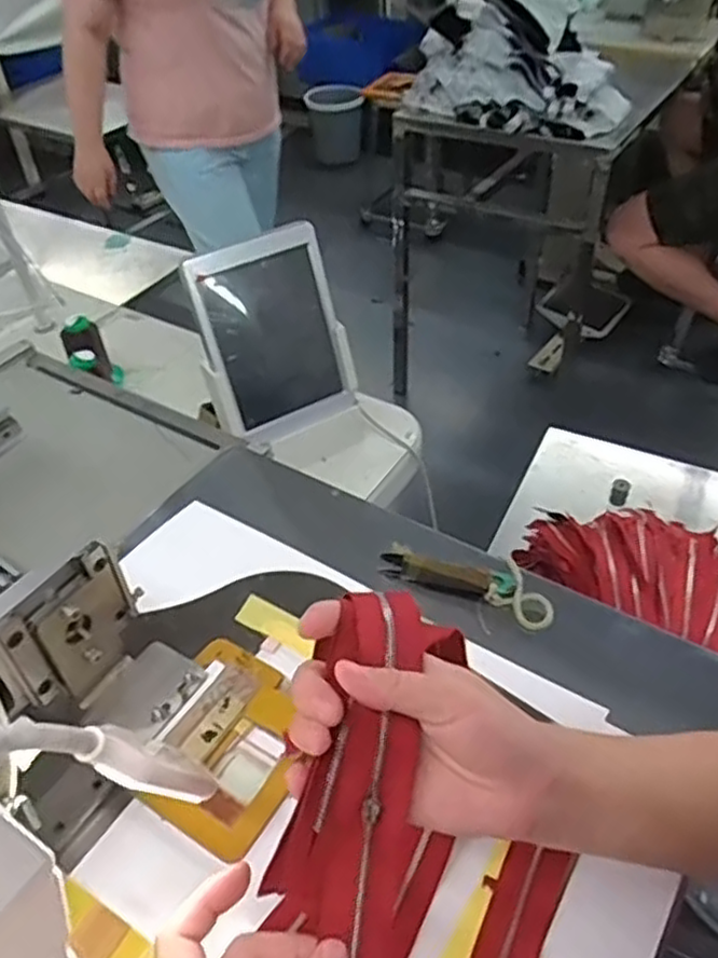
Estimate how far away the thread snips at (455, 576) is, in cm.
57.0
